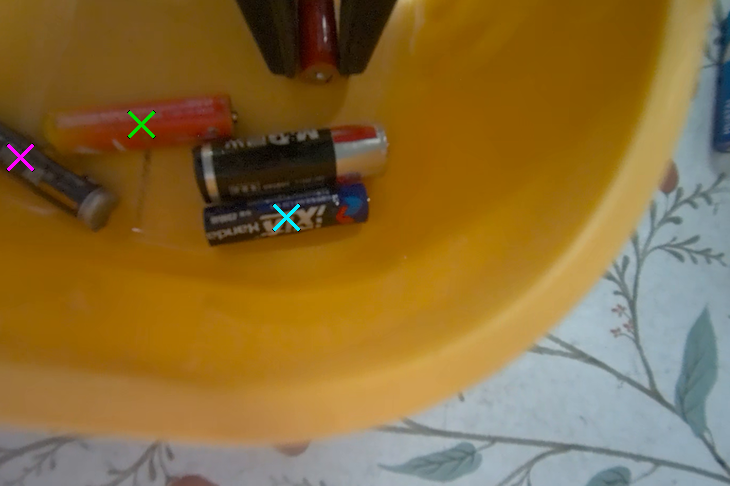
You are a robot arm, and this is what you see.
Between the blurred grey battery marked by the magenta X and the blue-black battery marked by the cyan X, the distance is 7 cm.
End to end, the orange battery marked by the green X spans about 4 cm.
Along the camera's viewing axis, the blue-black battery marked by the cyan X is 9 cm out.
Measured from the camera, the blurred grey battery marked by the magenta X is 9 cm away.
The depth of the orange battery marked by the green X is 9 cm.
